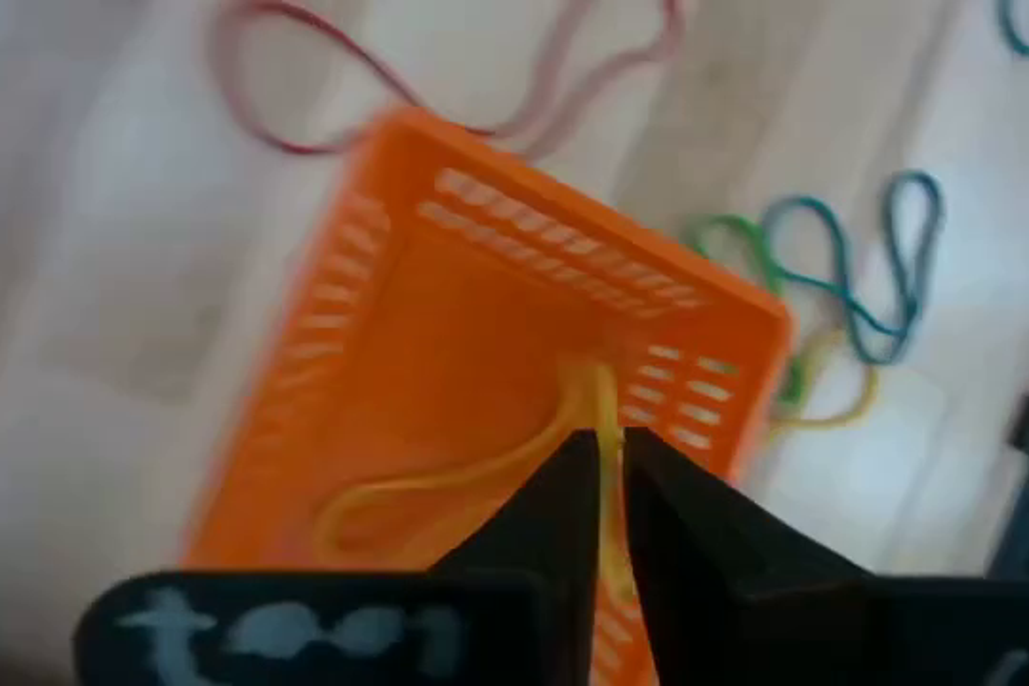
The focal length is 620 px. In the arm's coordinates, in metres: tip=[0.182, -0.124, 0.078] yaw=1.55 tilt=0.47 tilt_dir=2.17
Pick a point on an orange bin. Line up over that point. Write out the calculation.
Orange bin: at (425, 324)
Spot straight below the gripper: (486, 391)
Error right in the picture ~ -0.017 m
Error up in the picture ~ 0.021 m
Picture right, in the arm's axes = (cos(yaw), sin(yaw)) = (cos(1.55), sin(1.55)) = (0.021, 1.000)
Picture up, in the arm's axes = (-sin(yaw), cos(yaw)) = (-1.000, 0.021)
Move = error right * picture right + error up * picture up = -0.017 * (0.021, 1.000) + 0.021 * (-1.000, 0.021) = (-0.021, -0.017) m
New position = tip + move = (0.182, -0.124) + (-0.021, -0.017) = (0.161, -0.141) m
Distance to move = sqrt((-0.021)**2 + (-0.017)**2) = 0.027 m
Lined up before moving (within 0.02 m)? 0.027 >= 0.02, so no
